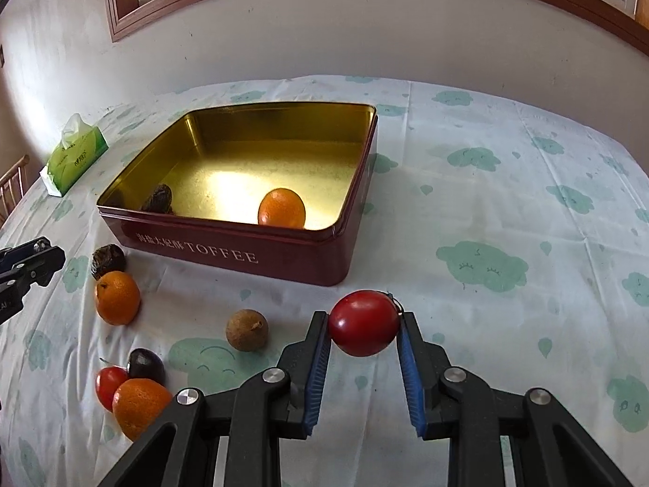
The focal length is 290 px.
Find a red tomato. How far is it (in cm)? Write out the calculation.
Pixel: (363, 321)
Endpoints: (339, 347), (388, 297)
Size in pixels = sqrt((388 - 339)**2 + (347 - 297)**2) = 70 px
Real size ~ 2.8 cm
Distance from the camera = focal length * real size / size in pixels = 290 * 2.8 / 70 = 11.6 cm
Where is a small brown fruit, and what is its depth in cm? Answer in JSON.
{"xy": [246, 331], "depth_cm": 14.5}
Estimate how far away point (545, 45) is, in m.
0.396
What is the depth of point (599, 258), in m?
0.202
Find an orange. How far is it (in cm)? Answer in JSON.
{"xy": [282, 209], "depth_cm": 19.3}
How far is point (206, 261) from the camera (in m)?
0.191
